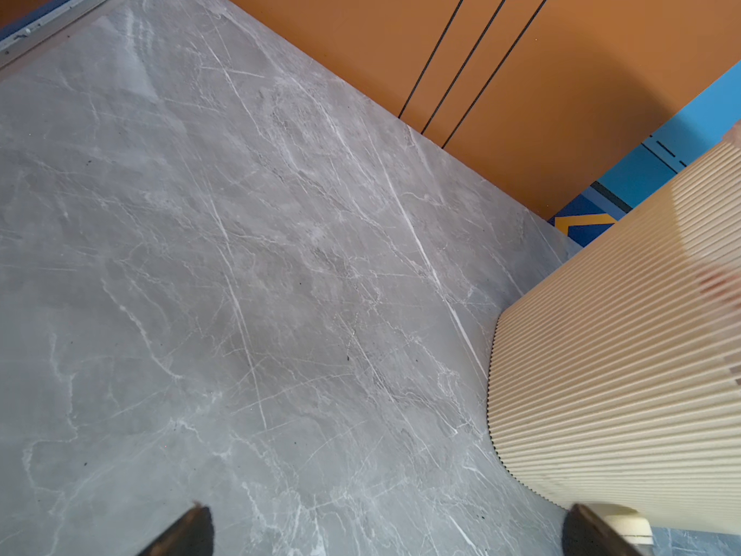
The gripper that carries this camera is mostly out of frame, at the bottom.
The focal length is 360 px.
Quick check: fingertips to the bin at pixel (x=670, y=366), along the approach axis, how far, in millimeters? A rough figure will do. Answer: Approx. 111 mm.
Would the gripper have to move left or right to meet the bin at pixel (x=670, y=366)? Answer: Right.
